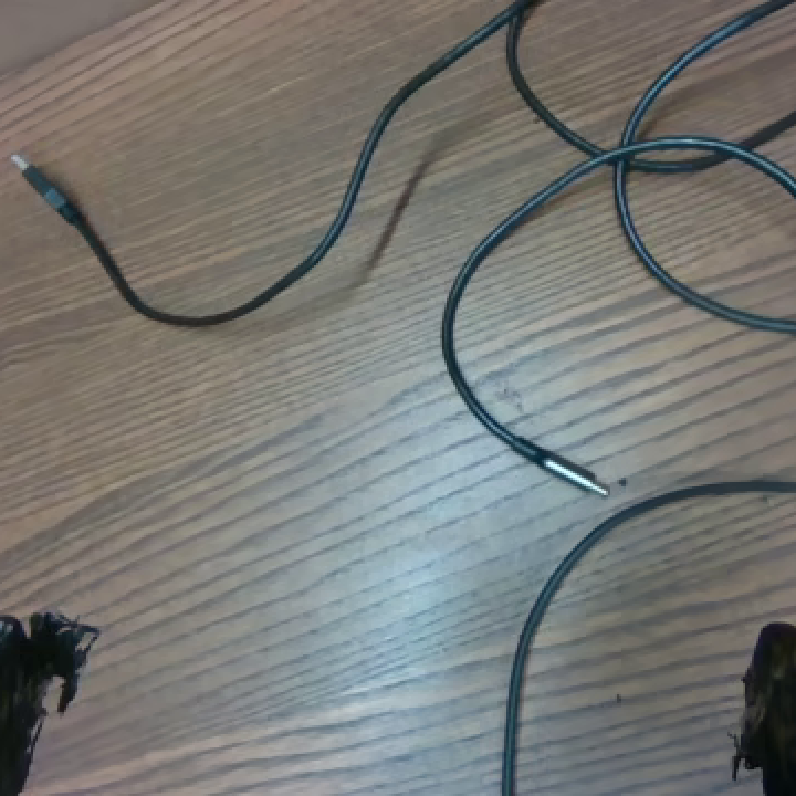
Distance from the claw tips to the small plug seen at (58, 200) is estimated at 14.2 in.
